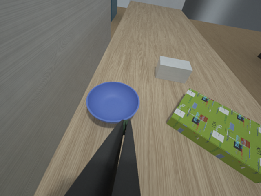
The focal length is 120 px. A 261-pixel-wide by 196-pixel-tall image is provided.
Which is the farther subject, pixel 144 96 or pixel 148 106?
pixel 144 96

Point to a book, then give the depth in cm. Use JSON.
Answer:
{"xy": [220, 133], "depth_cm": 23.3}

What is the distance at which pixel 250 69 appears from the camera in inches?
79.12

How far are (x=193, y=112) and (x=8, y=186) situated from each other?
1.830 feet

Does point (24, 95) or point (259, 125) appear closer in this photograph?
point (259, 125)

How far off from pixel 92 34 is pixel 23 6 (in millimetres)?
557

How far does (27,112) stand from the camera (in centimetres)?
37.8

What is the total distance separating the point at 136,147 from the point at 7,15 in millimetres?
418

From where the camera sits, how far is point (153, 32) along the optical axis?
0.64 metres

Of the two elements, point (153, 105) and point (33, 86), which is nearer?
point (153, 105)

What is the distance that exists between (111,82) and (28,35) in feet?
0.95

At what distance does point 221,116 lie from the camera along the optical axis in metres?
0.26

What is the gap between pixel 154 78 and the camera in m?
0.37

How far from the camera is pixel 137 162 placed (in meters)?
0.21

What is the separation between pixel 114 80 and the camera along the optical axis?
1.124 ft

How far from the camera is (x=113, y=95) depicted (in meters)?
0.29

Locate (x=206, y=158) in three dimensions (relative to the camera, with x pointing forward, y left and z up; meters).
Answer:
(0.226, -0.145, -0.116)

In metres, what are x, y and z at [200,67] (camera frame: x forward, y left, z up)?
(0.455, -0.271, 0.117)

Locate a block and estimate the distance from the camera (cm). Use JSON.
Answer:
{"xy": [173, 69], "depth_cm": 34.4}

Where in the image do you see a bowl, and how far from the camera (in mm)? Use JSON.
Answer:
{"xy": [112, 102], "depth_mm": 283}
